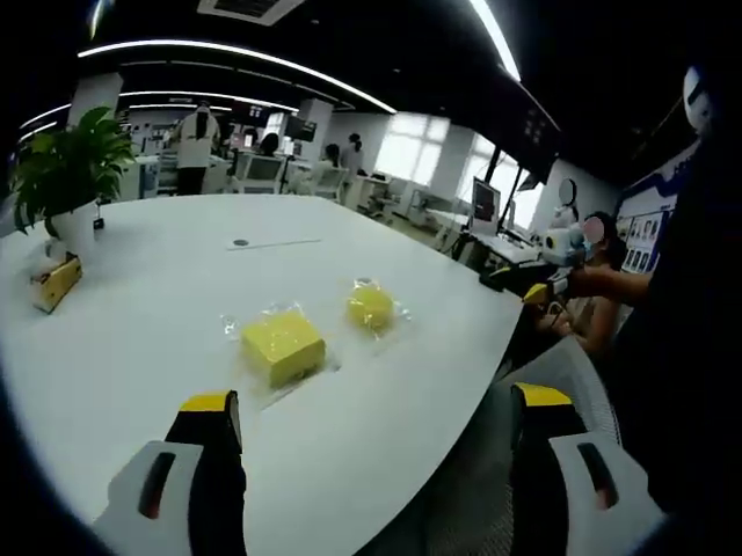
(1) Can you tell how far the yellow box @ (x=284, y=346) is from the camera?
Options: 2.6 centimeters | 5.6 centimeters | 25.6 centimeters | 11.9 centimeters
Solution: 25.6 centimeters
(2) Please work out how wide the yellow block @ (x=369, y=304) is.
Options: 3.5 centimeters | 32.5 centimeters | 7.3 centimeters | 15.4 centimeters
Solution: 7.3 centimeters
(3) Distance from the yellow block @ (x=369, y=304) to the yellow box @ (x=284, y=346)?
Options: 32.0 centimeters | 17.0 centimeters
Solution: 17.0 centimeters
